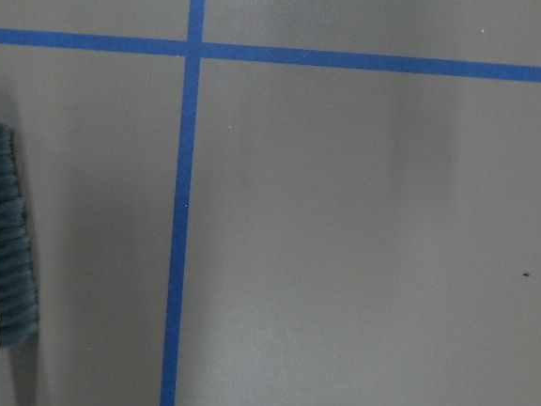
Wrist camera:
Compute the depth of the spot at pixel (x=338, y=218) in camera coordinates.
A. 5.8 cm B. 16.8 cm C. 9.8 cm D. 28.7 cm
D. 28.7 cm
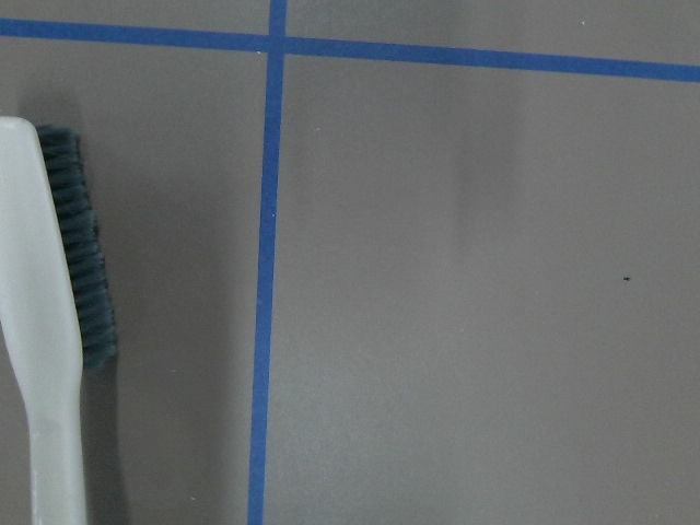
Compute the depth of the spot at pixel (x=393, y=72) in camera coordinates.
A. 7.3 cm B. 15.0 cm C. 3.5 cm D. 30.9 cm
D. 30.9 cm
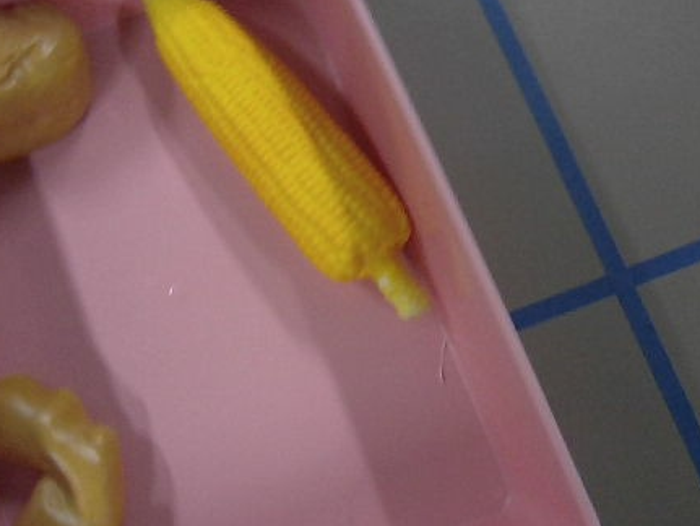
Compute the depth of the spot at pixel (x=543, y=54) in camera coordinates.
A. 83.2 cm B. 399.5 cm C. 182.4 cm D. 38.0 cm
D. 38.0 cm
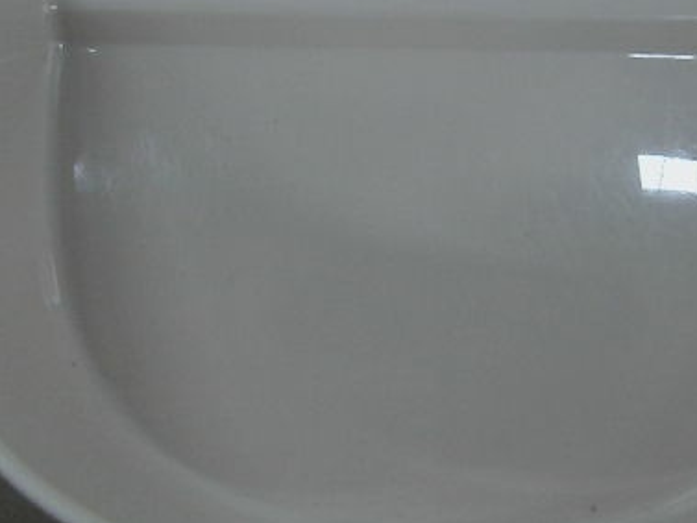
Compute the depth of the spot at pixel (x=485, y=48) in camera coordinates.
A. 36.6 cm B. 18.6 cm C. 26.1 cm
C. 26.1 cm
